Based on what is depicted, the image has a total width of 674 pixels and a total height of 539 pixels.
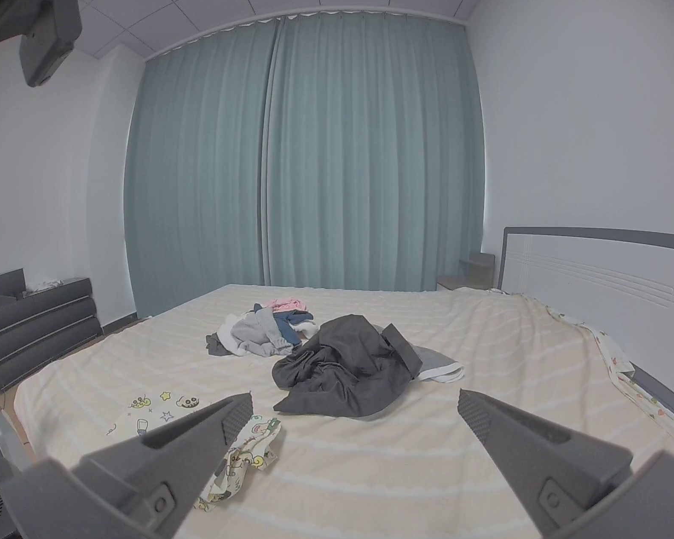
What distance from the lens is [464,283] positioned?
1538 mm

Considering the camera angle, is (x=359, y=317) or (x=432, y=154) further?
(x=432, y=154)

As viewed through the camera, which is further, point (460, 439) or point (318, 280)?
point (318, 280)

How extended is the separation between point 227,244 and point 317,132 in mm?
1136

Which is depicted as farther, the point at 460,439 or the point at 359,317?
the point at 359,317

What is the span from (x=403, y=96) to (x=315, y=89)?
0.689m

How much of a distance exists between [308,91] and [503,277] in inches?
78.27

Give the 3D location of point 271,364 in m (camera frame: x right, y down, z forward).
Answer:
(-0.189, 0.270, 0.588)

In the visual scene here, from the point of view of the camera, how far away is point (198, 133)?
5.191 ft

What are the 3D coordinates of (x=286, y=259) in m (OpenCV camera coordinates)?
(-0.393, -0.081, 1.704)

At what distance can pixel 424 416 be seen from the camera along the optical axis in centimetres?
37.3

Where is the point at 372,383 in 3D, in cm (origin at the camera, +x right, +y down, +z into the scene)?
(7.2, 23.5, 41.8)

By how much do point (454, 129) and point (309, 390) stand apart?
1.988 m

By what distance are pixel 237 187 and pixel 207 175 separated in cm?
32.7

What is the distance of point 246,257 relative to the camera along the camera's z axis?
5.689 ft

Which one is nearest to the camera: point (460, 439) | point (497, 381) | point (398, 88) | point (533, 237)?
point (460, 439)

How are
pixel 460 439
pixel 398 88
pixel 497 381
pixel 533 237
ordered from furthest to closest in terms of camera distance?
pixel 398 88 > pixel 533 237 > pixel 497 381 > pixel 460 439

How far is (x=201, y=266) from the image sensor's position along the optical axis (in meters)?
1.804

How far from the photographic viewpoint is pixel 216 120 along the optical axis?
155.6cm

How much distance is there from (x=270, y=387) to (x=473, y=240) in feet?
5.810

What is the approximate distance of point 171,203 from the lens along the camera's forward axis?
170.3cm

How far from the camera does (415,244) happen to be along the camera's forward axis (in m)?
1.617

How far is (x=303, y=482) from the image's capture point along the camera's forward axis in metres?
0.248
